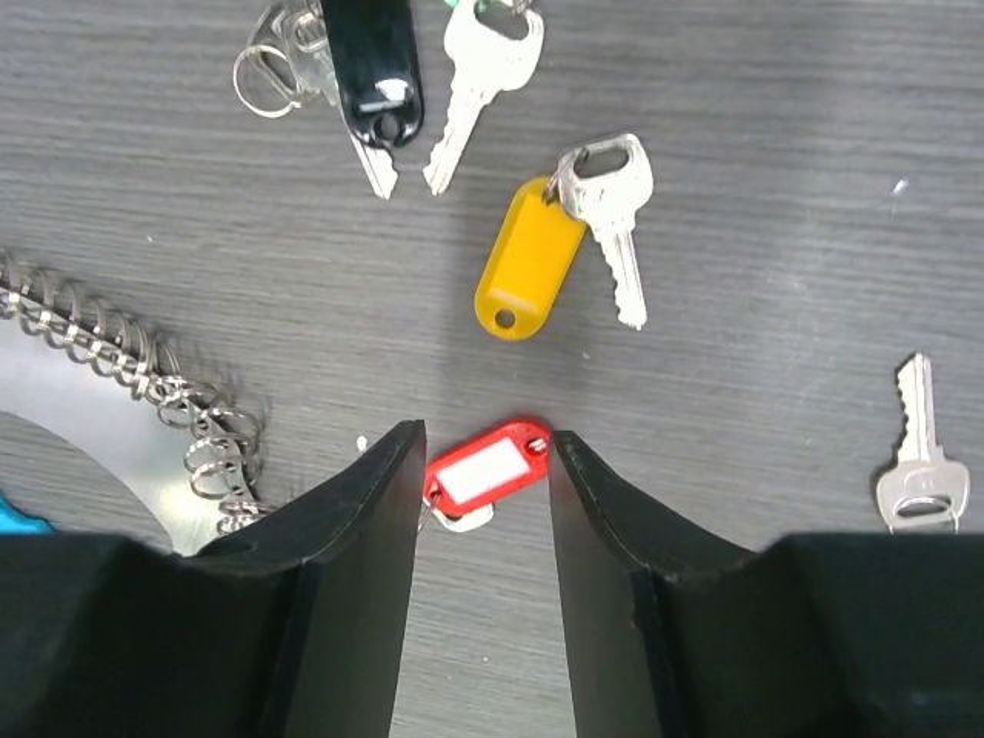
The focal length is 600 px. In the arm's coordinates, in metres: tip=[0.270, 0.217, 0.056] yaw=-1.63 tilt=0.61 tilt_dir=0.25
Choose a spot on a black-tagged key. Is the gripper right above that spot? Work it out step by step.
Black-tagged key: at (371, 31)
Spot straight below the gripper: (512, 388)
Gap right in the picture ≈ -0.038 m
Gap up in the picture ≈ 0.099 m
Picture right, in the arm's axes = (cos(yaw), sin(yaw)) = (cos(-1.63), sin(-1.63)) = (-0.059, -0.998)
Picture up, in the arm's axes = (-sin(yaw), cos(yaw)) = (0.998, -0.059)
Move = gap right × picture right + gap up × picture up = -0.038 × (-0.059, -0.998) + 0.099 × (0.998, -0.059) = (0.101, 0.032) m
New position = tip + move = (0.270, 0.217) + (0.101, 0.032) = (0.371, 0.249) m
Distance to move = √(0.101² + 0.032²) = 0.106 m
Lined up (within 0.02 m)? 0.106 ≥ 0.02, so no
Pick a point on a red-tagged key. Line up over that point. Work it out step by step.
Red-tagged key: at (500, 462)
Spot straight below the gripper: (512, 388)
Gap right in the picture ≈ -0.003 m
Gap up in the picture ≈ -0.023 m
Picture right, in the arm's axes = (cos(yaw), sin(yaw)) = (cos(-1.63), sin(-1.63)) = (-0.059, -0.998)
Picture up, in the arm's axes = (-sin(yaw), cos(yaw)) = (0.998, -0.059)
Move = gap right × picture right + gap up × picture up = -0.003 × (-0.059, -0.998) + (-0.023) × (0.998, -0.059) = (-0.023, 0.004) m
New position = tip + move = (0.270, 0.217) + (-0.023, 0.004) = (0.247, 0.221) m
Distance to move = √((-0.023)² + 0.004²) = 0.023 m
Lined up before moving (within 0.02 m)? 0.023 ≥ 0.02, so no
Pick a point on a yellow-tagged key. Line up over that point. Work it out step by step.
Yellow-tagged key: at (538, 242)
Spot straight below the gripper: (512, 388)
Gap right in the picture ≈ 0.007 m
Gap up in the picture ≈ 0.046 m
Picture right, in the arm's axes = (cos(yaw), sin(yaw)) = (cos(-1.63), sin(-1.63)) = (-0.059, -0.998)
Picture up, in the arm's axes = (-sin(yaw), cos(yaw)) = (0.998, -0.059)
Move = gap right × picture right + gap up × picture up = 0.007 × (-0.059, -0.998) + 0.046 × (0.998, -0.059) = (0.045, -0.010) m
New position = tip + move = (0.270, 0.217) + (0.045, -0.010) = (0.315, 0.207) m
Distance to move = √(0.045² + (-0.010)²) = 0.046 m
Lined up before moving (within 0.02 m)? 0.046 ≥ 0.02, so no
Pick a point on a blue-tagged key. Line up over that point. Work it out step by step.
Blue-tagged key: at (16, 518)
Spot straight below the gripper: (512, 388)
Gap right in the picture ≈ -0.203 m
Gap up in the picture ≈ -0.071 m
Picture right, in the arm's axes = (cos(yaw), sin(yaw)) = (cos(-1.63), sin(-1.63)) = (-0.059, -0.998)
Picture up, in the arm's axes = (-sin(yaw), cos(yaw)) = (0.998, -0.059)
Move = gap right × picture right + gap up × picture up = -0.203 × (-0.059, -0.998) + (-0.071) × (0.998, -0.059) = (-0.059, 0.207) m
New position = tip + move = (0.270, 0.217) + (-0.059, 0.207) = (0.211, 0.424) m
Distance to move = √((-0.059)² + 0.207²) = 0.215 m
Lined up before moving (within 0.02 m)? 0.215 ≥ 0.02, so no
